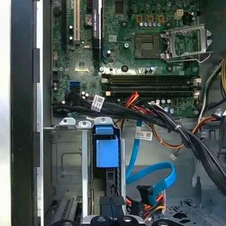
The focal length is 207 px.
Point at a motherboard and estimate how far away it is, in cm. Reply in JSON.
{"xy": [140, 57], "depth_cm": 33.9}
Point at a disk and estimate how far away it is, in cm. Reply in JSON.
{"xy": [107, 151], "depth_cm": 19.6}
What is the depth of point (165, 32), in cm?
33.9
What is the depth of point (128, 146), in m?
0.35
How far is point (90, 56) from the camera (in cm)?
33.9
